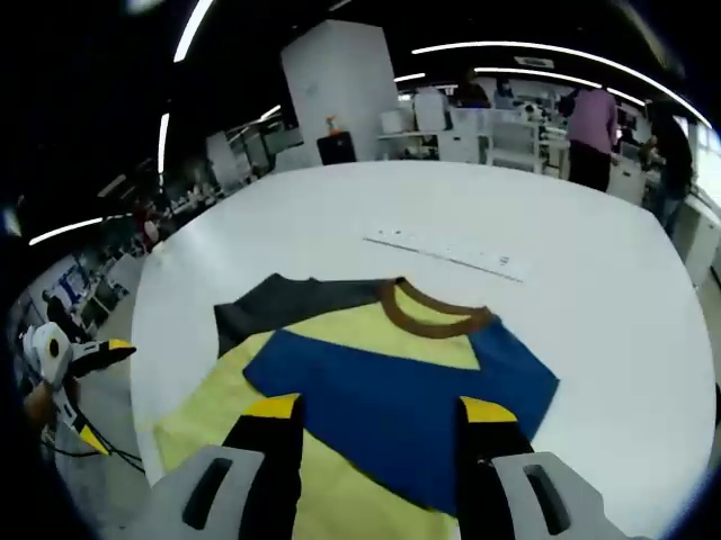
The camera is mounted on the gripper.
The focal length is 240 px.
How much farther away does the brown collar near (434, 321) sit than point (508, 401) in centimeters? 9.0 cm.
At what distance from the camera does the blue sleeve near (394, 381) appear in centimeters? 21.7 cm.
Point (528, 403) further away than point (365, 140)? No.
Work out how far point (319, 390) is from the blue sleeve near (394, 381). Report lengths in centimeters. 7.6 cm.
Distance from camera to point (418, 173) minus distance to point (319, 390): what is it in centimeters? 50.3 cm.
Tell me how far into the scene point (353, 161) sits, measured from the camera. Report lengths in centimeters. 246.3 cm.
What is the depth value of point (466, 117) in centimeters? 163.2 cm.
